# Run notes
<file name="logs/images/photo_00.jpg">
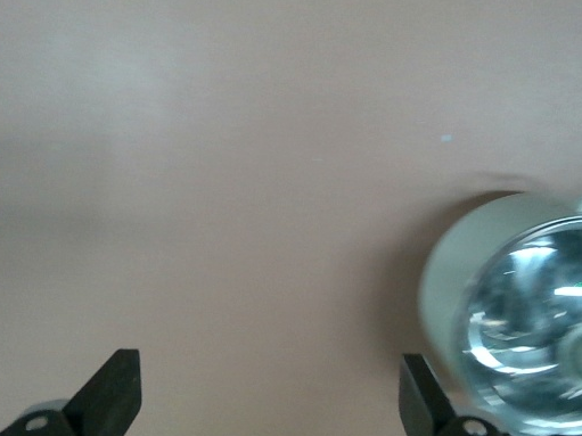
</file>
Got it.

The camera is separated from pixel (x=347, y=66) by 0.51 m.
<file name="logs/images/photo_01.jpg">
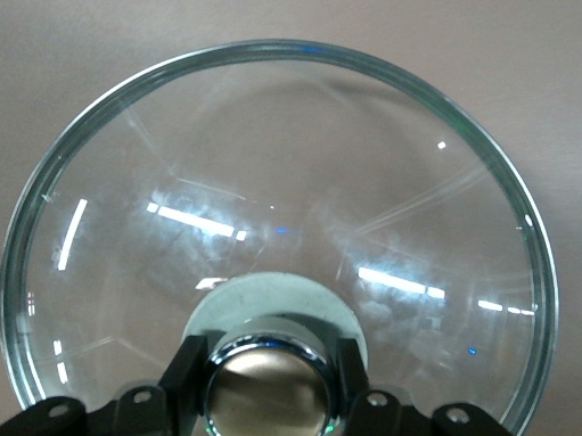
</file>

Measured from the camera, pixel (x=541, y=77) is 0.23 m away.
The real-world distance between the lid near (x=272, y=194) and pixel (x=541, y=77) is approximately 0.15 m.
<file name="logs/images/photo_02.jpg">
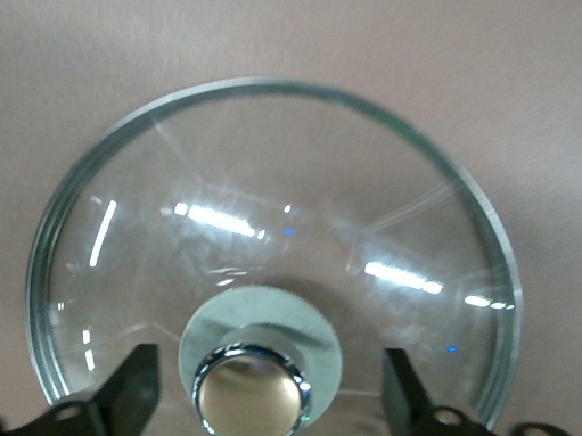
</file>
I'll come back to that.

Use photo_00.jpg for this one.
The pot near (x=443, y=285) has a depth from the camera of 0.48 m.
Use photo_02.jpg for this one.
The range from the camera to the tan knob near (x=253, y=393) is 0.16 m.
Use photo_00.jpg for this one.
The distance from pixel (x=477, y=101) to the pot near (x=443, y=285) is 0.22 m.
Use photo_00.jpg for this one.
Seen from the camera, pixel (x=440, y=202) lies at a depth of 0.54 m.
